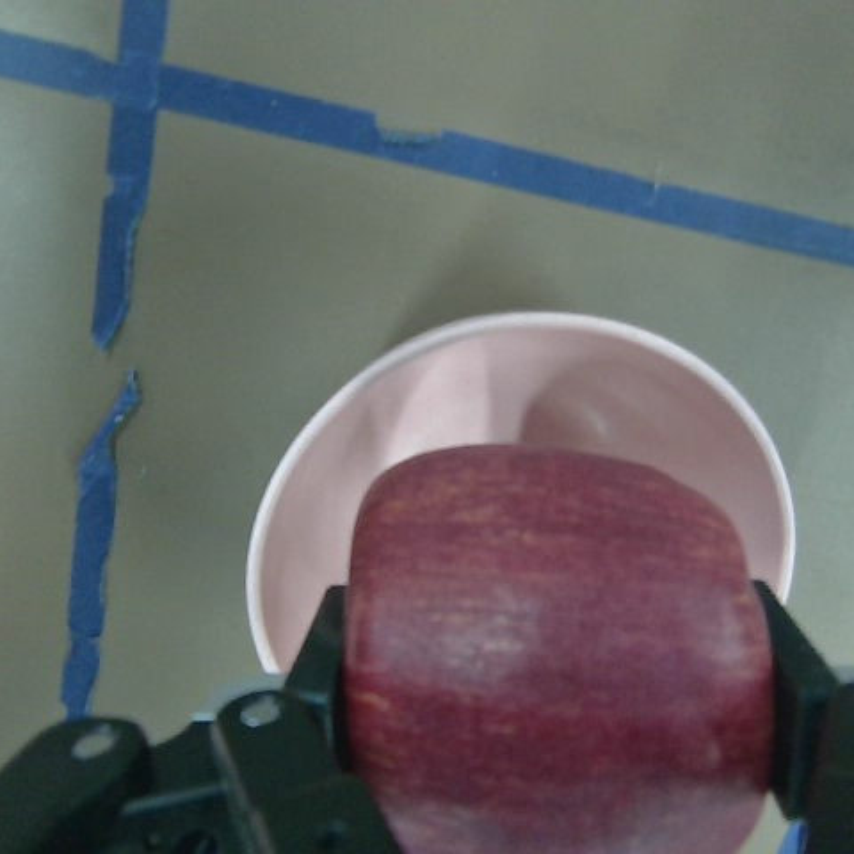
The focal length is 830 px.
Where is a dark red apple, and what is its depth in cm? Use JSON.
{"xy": [559, 657], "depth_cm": 11.9}
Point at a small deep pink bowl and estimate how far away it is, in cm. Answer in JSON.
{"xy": [534, 378], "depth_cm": 21.8}
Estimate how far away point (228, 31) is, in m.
0.186
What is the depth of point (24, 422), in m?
0.211
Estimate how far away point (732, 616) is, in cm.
12.6
